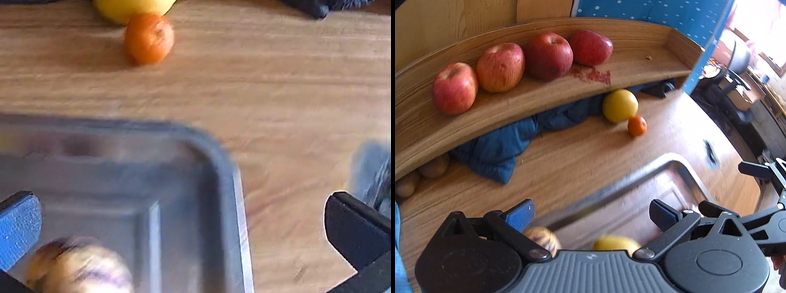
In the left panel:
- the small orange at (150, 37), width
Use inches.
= 1.3
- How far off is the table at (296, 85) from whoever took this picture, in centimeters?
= 30.7
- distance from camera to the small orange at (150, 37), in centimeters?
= 28.4
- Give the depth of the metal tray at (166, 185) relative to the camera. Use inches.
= 9.7
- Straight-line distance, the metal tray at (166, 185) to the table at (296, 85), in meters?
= 0.123
